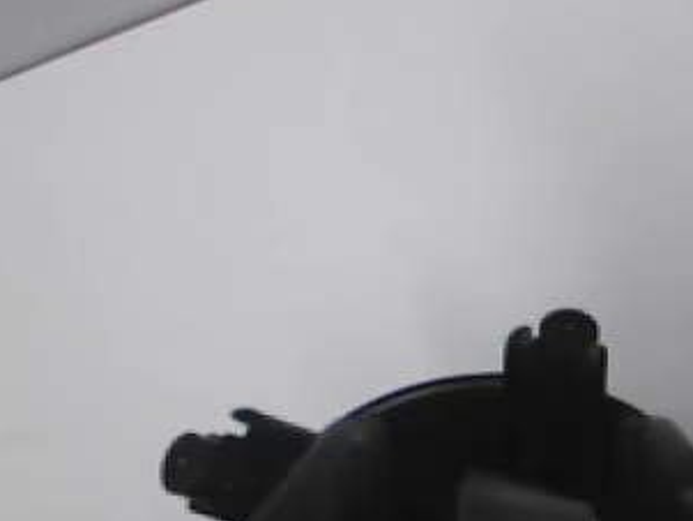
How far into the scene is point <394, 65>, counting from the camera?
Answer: Roughly 0.285 m.
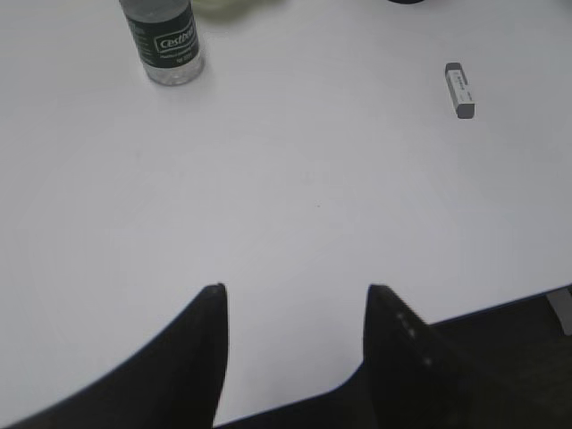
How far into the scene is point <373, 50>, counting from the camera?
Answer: Roughly 0.472 m.
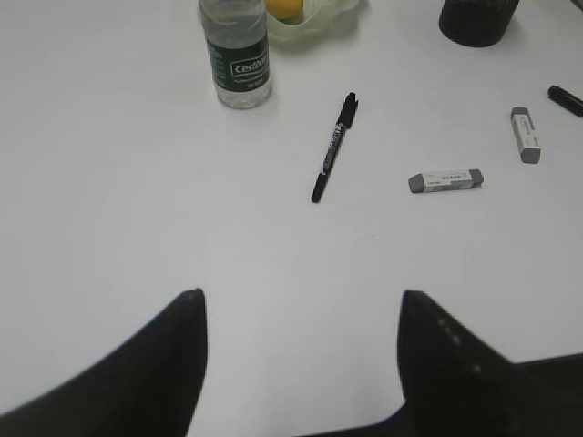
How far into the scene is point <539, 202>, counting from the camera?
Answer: Roughly 0.408 m.
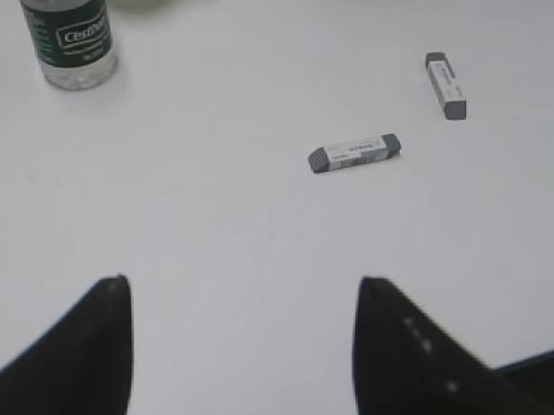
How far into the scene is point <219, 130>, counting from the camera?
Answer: Roughly 0.455 m.
